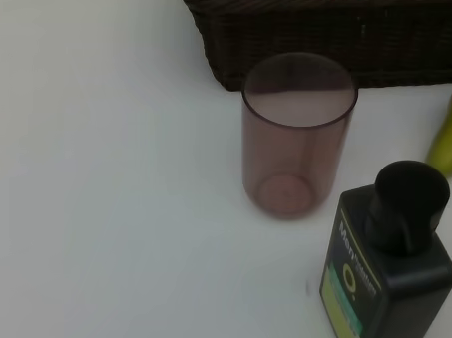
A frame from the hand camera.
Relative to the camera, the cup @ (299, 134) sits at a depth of thirty-four centimetres.
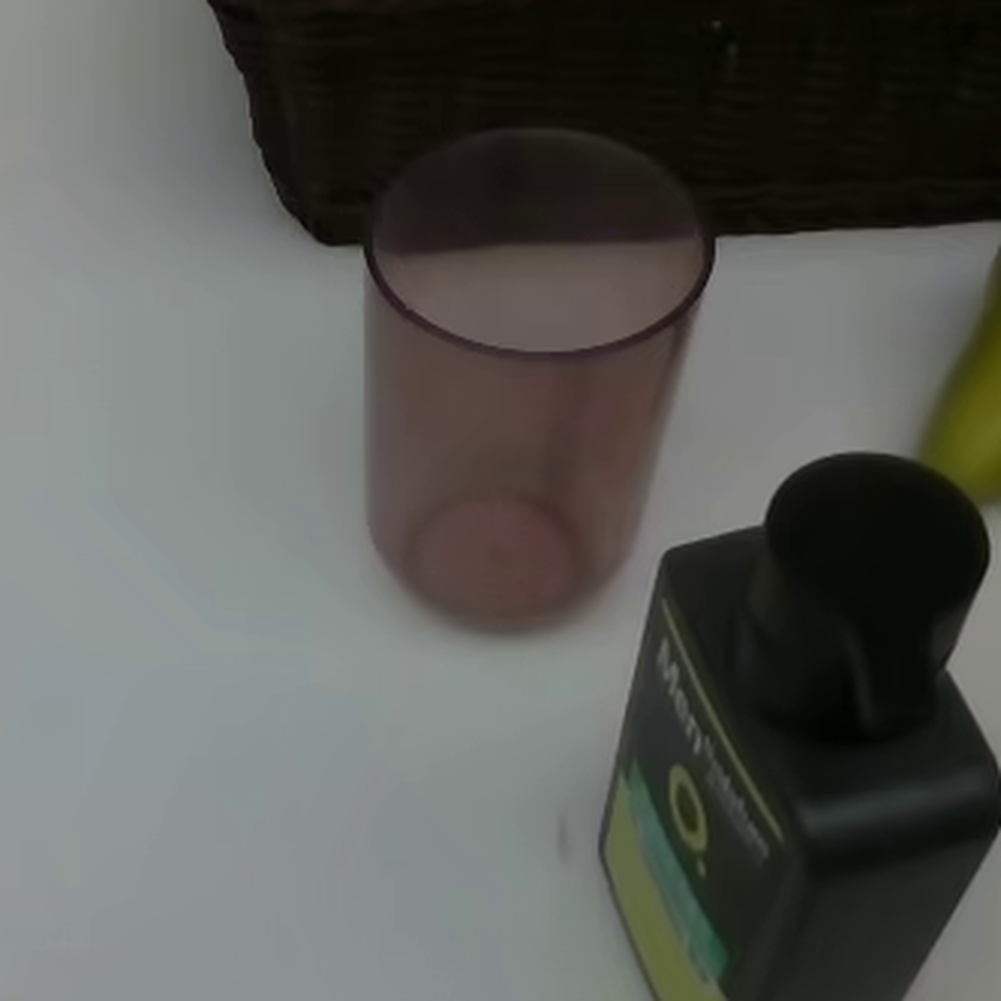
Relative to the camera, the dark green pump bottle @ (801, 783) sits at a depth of twenty-seven centimetres.
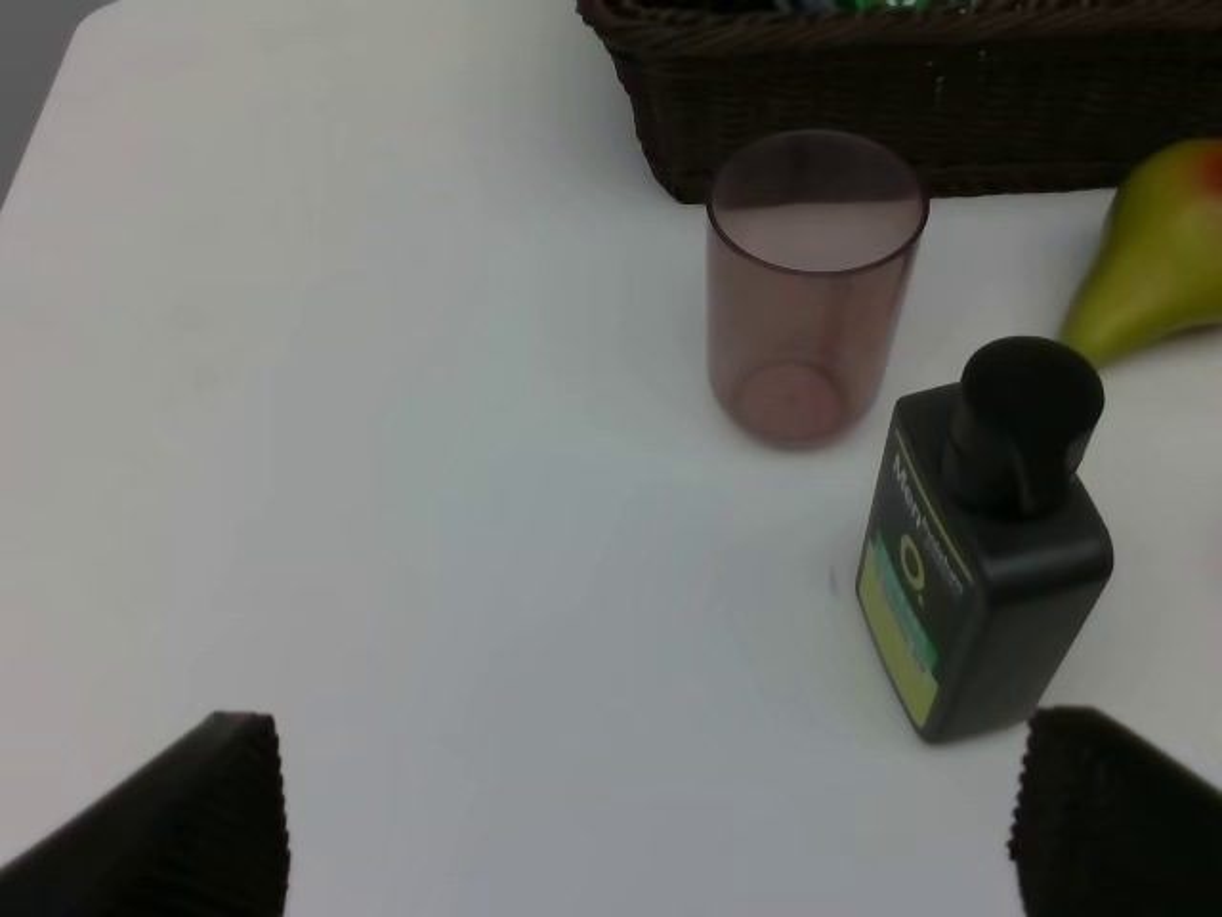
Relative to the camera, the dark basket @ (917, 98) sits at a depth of forty-three centimetres.
